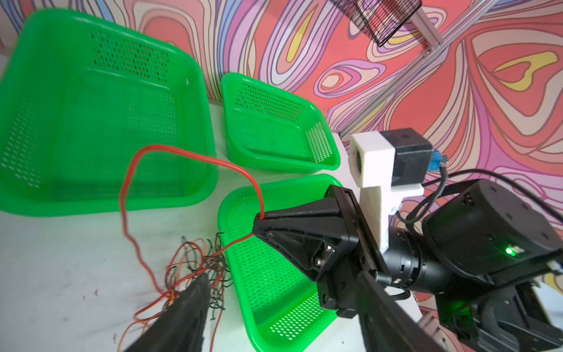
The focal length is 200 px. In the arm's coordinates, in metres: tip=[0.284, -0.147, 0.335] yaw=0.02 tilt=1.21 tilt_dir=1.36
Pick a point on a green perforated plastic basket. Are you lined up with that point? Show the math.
Green perforated plastic basket: at (286, 319)
Going straight down, the gripper lands at: (171, 326)
Offset right in the picture ≈ 0.188 m
Offset up in the picture ≈ 0.011 m
Picture right, in the arm's axes = (cos(yaw), sin(yaw)) = (cos(0.02), sin(0.02)) = (1.000, 0.020)
Picture up, in the arm's axes = (-sin(yaw), cos(yaw)) = (-0.020, 1.000)
Move = offset right × picture right + offset up × picture up = 0.188 × (1.000, 0.020) + 0.011 × (-0.020, 1.000) = (0.188, 0.015) m
New position = tip + move = (0.284, -0.147) + (0.188, 0.015) = (0.472, -0.132) m
Length of the move = √(0.188² + 0.015²) = 0.189 m
Lined up (within 0.02 m)? 0.189 ≥ 0.02, so no
